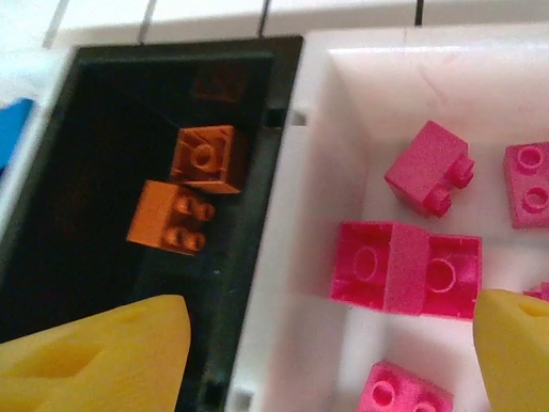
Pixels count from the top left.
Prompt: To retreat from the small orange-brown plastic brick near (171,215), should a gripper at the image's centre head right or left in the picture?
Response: right

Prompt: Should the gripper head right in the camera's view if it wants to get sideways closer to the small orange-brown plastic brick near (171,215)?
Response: no

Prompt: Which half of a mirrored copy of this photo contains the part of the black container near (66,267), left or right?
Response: right

